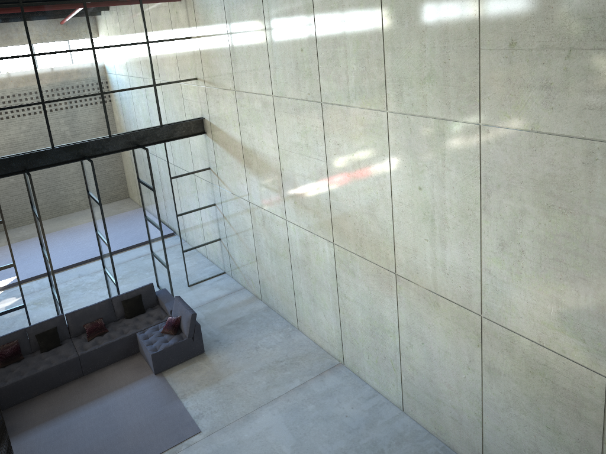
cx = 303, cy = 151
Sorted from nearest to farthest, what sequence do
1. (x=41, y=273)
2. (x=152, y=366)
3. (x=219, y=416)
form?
(x=219, y=416)
(x=152, y=366)
(x=41, y=273)

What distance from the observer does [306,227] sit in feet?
29.2

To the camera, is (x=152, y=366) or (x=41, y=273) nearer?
(x=152, y=366)

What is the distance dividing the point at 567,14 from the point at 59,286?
1248cm

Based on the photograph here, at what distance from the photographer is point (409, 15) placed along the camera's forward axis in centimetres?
592

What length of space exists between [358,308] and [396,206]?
7.13 feet

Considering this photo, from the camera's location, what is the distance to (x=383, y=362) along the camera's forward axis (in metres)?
7.87

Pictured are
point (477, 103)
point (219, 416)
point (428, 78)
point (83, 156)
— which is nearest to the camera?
point (477, 103)

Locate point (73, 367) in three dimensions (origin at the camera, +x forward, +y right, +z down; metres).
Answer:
(9.11, -4.02, 3.81)

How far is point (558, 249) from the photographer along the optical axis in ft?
16.5

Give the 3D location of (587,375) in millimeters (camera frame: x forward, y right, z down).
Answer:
(5049, 2771, 2185)

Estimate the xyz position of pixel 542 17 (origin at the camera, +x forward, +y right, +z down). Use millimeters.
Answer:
(4633, 2141, -1195)

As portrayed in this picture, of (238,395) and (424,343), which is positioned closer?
(424,343)

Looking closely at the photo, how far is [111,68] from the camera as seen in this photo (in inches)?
408

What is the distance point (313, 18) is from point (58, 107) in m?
5.53

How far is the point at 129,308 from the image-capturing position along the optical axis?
10144 mm

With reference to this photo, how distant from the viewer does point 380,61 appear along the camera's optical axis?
648cm

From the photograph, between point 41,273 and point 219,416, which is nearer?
point 219,416

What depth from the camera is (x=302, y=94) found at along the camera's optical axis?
810 centimetres

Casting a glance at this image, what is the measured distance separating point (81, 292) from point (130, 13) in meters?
6.65

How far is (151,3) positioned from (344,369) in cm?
792

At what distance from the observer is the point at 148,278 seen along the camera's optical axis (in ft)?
41.5

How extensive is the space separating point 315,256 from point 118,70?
5451mm
